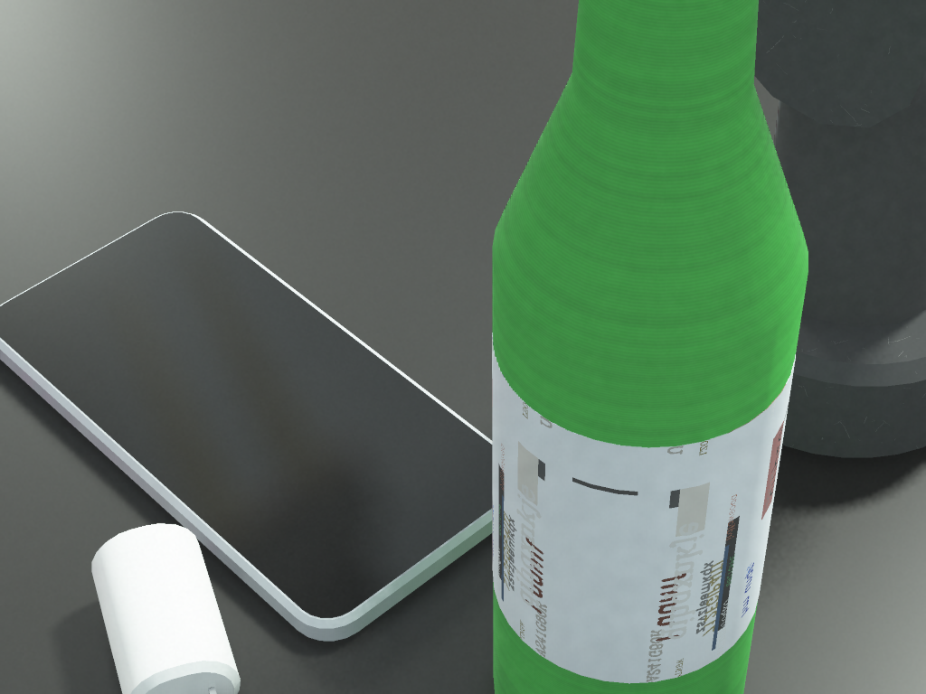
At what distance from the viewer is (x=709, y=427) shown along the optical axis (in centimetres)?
36.0

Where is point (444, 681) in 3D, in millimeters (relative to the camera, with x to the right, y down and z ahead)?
(-4, 81, 463)

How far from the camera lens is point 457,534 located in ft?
1.591

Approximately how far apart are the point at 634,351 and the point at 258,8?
356 mm

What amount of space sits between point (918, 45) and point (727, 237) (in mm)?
100

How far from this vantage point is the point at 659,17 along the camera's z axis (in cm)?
31.1

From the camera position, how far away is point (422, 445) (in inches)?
19.95

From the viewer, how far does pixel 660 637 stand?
403mm

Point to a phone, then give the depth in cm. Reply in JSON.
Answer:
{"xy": [255, 421], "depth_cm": 51.3}

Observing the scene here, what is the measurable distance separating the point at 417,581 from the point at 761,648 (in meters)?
0.086

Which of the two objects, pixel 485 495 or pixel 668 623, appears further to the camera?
pixel 485 495

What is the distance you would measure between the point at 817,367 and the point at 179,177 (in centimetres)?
21.8

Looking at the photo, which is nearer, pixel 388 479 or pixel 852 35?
pixel 852 35

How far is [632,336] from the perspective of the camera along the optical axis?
0.343 meters

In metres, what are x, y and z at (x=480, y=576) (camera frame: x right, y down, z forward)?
(0.004, 0.058, 0.486)

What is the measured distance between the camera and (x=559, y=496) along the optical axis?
0.379m

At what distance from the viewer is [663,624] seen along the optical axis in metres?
0.400

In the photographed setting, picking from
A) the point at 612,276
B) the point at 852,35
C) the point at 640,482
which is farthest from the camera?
the point at 852,35
